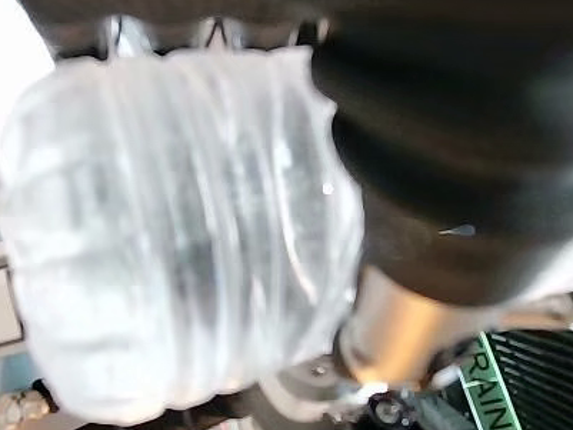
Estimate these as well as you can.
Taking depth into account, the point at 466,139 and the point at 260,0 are 4 centimetres apart.
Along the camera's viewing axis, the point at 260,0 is 7 centimetres out.
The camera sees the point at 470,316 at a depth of 11 centimetres.
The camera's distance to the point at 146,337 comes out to 11 centimetres.
